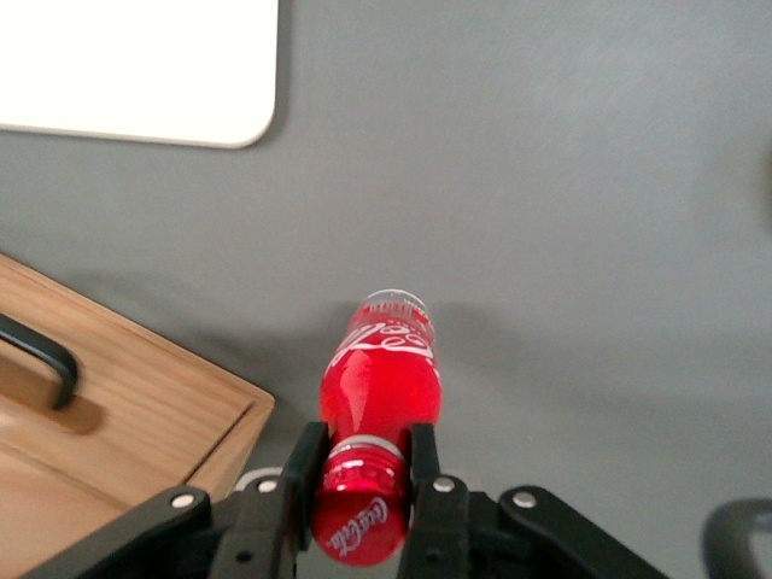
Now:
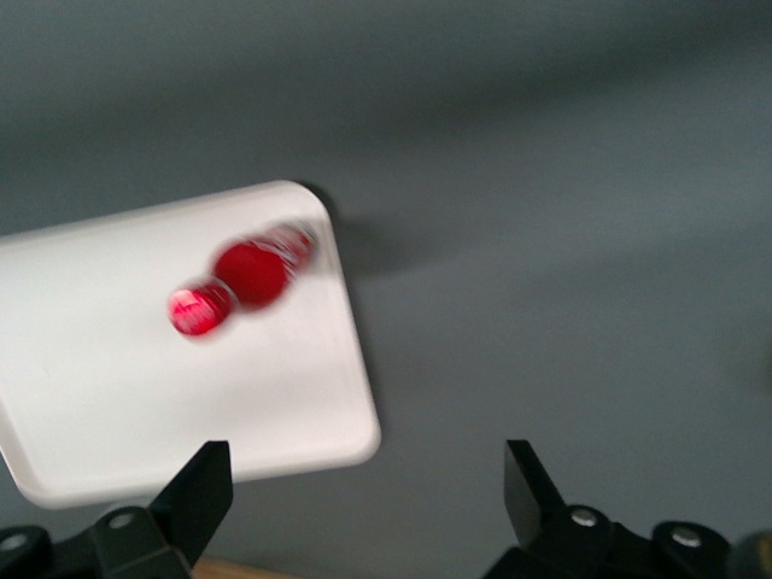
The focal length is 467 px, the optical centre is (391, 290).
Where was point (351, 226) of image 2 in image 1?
out of view
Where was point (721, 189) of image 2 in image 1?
out of view
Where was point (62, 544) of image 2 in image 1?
on the gripper
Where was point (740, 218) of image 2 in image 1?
out of view
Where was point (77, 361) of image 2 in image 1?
out of view
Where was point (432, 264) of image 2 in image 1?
out of view
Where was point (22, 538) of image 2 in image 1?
on the gripper
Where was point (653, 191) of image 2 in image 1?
out of view
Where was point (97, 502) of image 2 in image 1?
out of view
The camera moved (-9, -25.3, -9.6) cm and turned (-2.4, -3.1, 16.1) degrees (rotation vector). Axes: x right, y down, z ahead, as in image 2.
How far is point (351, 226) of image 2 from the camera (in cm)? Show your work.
In image 1: out of view, so can't triangulate
Depth by eye ≈ 39.6 cm
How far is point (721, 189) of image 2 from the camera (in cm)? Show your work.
In image 1: out of view, so can't triangulate
Depth by eye ≈ 38.0 cm
